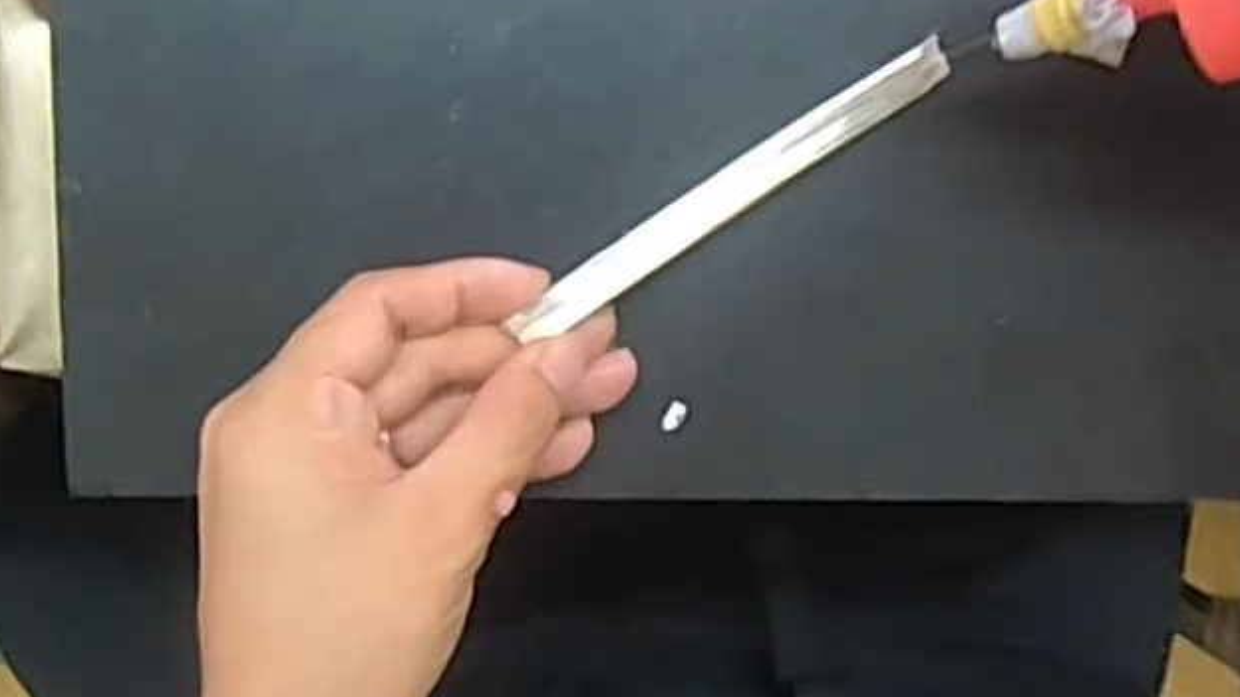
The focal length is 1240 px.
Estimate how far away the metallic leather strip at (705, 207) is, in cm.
29.2
